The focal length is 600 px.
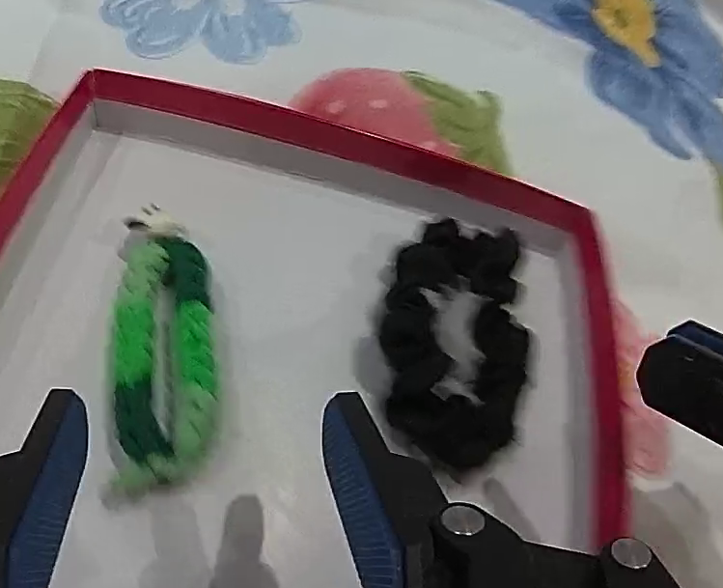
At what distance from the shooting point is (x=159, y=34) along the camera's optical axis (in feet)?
0.780

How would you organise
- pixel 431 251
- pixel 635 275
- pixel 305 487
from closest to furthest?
pixel 305 487
pixel 431 251
pixel 635 275

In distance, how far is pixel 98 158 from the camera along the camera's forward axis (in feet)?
0.644

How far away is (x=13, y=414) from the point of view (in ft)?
0.476

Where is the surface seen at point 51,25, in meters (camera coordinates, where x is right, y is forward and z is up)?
(-0.128, 0.212, 0.116)

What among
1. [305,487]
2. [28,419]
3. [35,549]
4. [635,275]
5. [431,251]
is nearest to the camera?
[35,549]

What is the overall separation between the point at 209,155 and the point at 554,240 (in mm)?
148

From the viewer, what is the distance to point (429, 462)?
7.30 inches

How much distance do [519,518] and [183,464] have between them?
112mm

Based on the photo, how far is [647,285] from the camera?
268 mm

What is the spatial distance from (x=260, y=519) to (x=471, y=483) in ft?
0.231

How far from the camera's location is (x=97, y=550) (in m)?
0.139

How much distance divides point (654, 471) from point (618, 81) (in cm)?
24.0

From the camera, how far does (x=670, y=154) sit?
0.326 meters

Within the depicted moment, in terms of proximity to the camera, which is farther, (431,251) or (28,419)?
(431,251)

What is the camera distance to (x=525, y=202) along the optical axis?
0.775 ft

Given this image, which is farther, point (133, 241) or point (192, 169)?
point (192, 169)

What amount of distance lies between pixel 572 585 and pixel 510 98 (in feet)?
0.815

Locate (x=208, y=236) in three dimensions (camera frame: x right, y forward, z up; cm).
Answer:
(-5.2, 19.9, 2.0)

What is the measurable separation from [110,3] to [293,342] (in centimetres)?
17.7

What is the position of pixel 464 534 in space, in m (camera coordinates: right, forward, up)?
(0.016, 0.081, -0.034)

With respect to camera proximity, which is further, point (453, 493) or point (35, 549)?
point (453, 493)

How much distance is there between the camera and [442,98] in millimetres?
259
